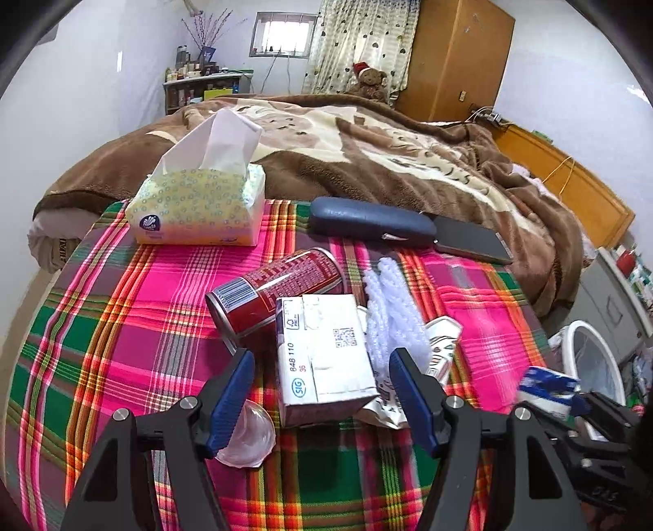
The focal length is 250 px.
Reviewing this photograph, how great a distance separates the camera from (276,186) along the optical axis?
398 millimetres

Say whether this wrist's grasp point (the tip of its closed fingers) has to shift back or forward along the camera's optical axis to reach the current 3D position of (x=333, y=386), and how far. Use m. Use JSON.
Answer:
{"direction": "back", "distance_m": 0.042}

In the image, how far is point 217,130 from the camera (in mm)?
167

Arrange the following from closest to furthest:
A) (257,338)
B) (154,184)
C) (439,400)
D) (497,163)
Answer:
(439,400), (257,338), (154,184), (497,163)

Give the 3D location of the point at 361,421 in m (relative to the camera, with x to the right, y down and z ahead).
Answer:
(0.024, 0.086, 0.142)

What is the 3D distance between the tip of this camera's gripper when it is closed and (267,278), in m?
0.053

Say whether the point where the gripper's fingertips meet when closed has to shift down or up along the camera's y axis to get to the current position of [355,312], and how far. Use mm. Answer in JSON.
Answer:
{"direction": "up", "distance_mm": 23}

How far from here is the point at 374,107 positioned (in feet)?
3.695

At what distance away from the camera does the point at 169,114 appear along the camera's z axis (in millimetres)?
1468

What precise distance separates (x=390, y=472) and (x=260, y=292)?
137mm

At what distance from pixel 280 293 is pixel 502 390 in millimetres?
202

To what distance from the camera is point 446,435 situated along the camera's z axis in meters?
0.062

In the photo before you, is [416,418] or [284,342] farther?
[284,342]

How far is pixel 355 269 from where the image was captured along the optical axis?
0.771 ft

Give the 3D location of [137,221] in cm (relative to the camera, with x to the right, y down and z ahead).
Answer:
(-17.5, -6.1, 18.4)

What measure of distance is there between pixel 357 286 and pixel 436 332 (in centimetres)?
8.7

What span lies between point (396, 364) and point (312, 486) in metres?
0.089

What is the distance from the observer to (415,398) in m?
0.080

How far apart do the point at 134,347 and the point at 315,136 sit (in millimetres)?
720

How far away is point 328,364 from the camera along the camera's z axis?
0.094 meters

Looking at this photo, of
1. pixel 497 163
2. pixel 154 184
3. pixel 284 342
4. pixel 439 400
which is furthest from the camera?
pixel 497 163

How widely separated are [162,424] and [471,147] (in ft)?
5.102

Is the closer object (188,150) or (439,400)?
(439,400)

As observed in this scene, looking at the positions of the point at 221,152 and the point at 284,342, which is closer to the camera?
the point at 284,342

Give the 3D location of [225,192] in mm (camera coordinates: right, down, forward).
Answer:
(-88, -84, 202)

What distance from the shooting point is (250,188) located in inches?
8.49

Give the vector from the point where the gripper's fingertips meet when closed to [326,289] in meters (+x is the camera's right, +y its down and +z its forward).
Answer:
(0.002, -0.033, 0.027)
